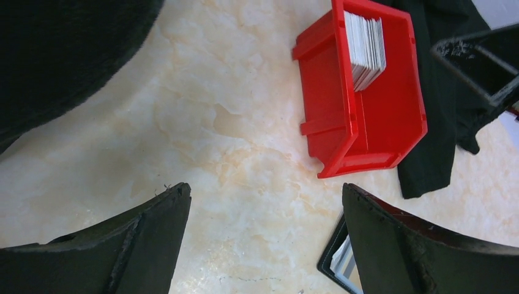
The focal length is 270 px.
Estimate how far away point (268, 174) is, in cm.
28.3
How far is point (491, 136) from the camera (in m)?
0.531
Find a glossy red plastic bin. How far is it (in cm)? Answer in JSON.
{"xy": [365, 127], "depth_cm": 35.3}
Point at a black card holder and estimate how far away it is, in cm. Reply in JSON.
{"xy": [332, 247], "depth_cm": 30.8}
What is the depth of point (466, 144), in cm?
45.3
